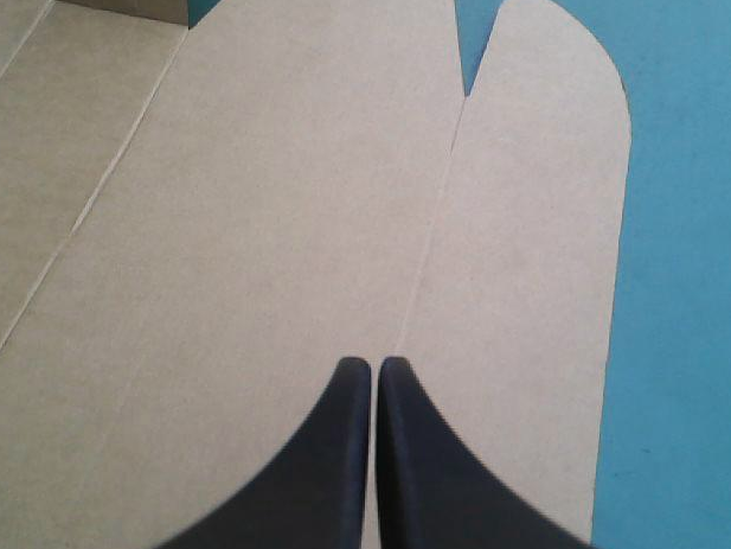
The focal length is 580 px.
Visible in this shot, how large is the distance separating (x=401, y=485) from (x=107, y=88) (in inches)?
13.68

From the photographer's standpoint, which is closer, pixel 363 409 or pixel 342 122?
pixel 363 409

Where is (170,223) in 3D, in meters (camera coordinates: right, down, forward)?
(-0.106, -0.028, 0.317)

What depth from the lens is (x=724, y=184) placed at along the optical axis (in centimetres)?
33.9

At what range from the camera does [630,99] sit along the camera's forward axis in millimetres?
361

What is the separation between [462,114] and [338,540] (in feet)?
1.057

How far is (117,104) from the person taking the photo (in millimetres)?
347

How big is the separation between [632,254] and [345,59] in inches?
8.15

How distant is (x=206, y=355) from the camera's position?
28.9 centimetres

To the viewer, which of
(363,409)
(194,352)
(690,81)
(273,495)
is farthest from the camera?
(690,81)

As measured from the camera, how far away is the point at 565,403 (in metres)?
0.286

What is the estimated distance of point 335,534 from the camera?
0.210ft

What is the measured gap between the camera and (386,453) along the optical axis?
95 millimetres

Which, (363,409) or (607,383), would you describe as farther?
(607,383)

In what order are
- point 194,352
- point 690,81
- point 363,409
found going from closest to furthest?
1. point 363,409
2. point 194,352
3. point 690,81

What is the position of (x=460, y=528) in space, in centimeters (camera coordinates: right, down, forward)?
(1.0, 2.8, 6.6)

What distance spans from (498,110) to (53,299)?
26.9 cm

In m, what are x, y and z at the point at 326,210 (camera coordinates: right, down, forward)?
(-0.022, -0.036, 0.324)

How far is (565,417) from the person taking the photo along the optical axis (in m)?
0.283

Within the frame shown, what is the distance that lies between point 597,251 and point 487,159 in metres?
0.080

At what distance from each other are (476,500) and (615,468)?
0.772ft

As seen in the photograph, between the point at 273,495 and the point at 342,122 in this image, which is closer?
the point at 273,495

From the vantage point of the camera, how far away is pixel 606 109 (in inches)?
14.08
